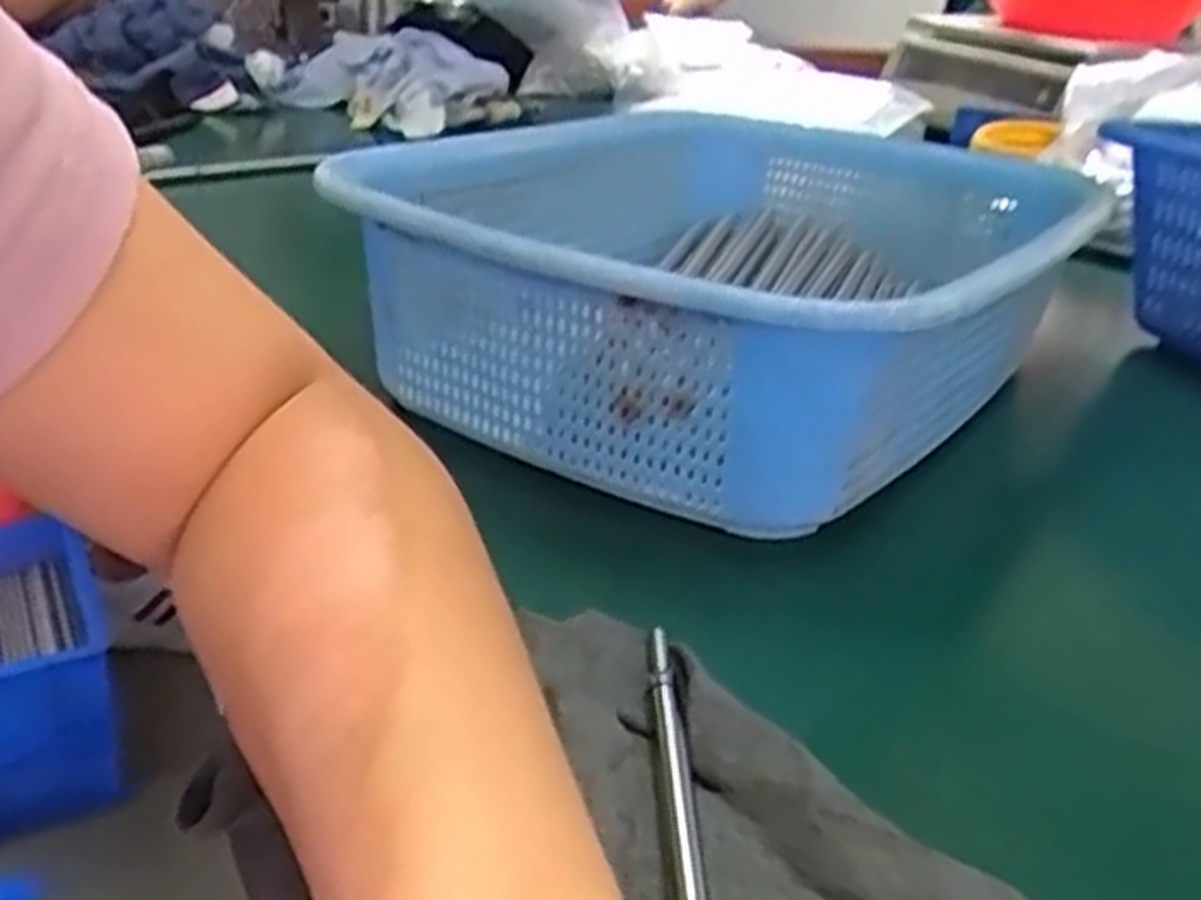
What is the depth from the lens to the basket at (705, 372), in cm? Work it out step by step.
Edges: (314, 177), (1062, 272)
Actual size across the line of sight ≈ 32.2 cm
Size in the image = √((1062 - 314)² + (272 - 177)²) = 754 px
Focal length ≈ 1170 px
Depth = focal length · actual size / size in the image = 1170 · 32.2 / 754 = 50.0 cm
